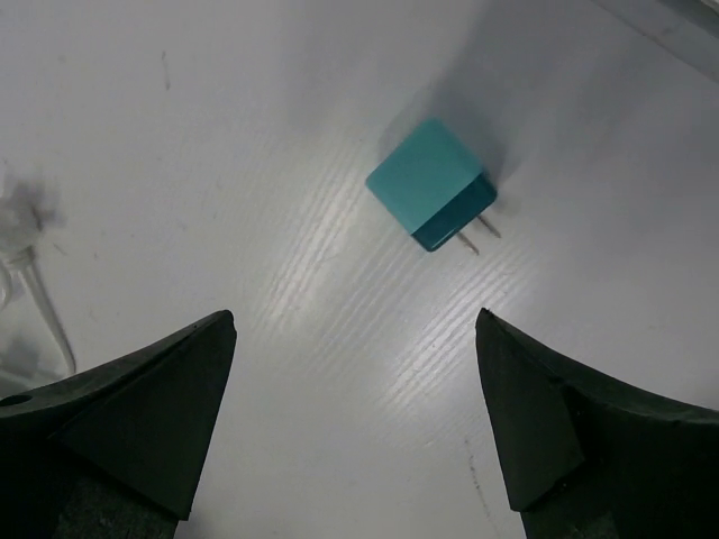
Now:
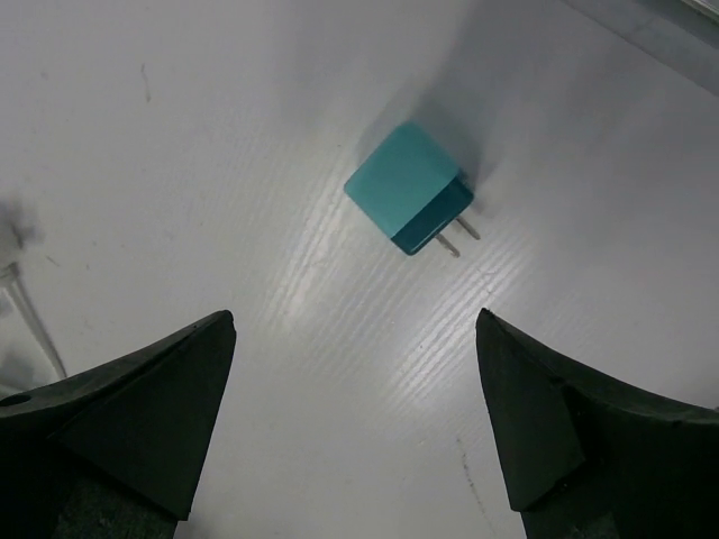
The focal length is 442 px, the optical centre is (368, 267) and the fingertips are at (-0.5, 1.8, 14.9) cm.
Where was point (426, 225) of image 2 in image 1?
[448, 222]
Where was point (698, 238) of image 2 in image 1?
out of view
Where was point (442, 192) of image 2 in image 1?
[465, 189]
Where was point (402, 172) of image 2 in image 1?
[426, 168]
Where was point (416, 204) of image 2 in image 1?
[438, 201]
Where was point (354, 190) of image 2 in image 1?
[376, 185]
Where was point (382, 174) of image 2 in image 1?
[406, 169]
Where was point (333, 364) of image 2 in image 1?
[342, 361]
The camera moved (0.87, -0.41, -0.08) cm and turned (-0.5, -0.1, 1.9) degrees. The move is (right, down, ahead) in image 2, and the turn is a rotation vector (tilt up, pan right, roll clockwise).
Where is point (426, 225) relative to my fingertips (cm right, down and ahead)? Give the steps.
Same point in image 1: (448, 222)
Lens distortion: small
Without the rotation = (448, 222) rotated by (0.5, 0.1, -1.9) degrees = (447, 215)
Disparity in x = 447 - 426 = 21 px
Pixels from centre = 447 - 368 = 79 px
Depth = (focal length · move right - pixels from centre · move ahead) / disparity = (442 · 0.87 - 79 · (-0.08)) / 21 = (384.54 - (-6.32)) / 21 = 390.86 / 21 = 18.6 cm
Right of the camera = (x - centre x) · depth / focal length = (426 - 368) · 18.6 / 442 = 2.4 cm
Down from the camera = (y - centre y) · depth / focal length = (225 - 267) · 18.6 / 442 = -1.8 cm
From the fingertips = (right, down, depth) - fingertips = (2.4, -1.8, 18.6) - (-0.5, 1.8, 14.9) = (2.9, -3.6, 3.7) cm
Between the fingers? no
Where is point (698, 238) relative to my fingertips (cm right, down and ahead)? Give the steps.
Same point in image 1: out of view, so can't triangulate
Estimated depth ≈ 19.1 cm
Right of the camera ≈ 14.5 cm
Down from the camera ≈ -1.3 cm
From the fingertips = (right, down, depth) - fingertips = (14.5, -1.3, 19.1) - (-0.5, 1.8, 14.9) = (15.0, -3.1, 4.2) cm
Between the fingers? no
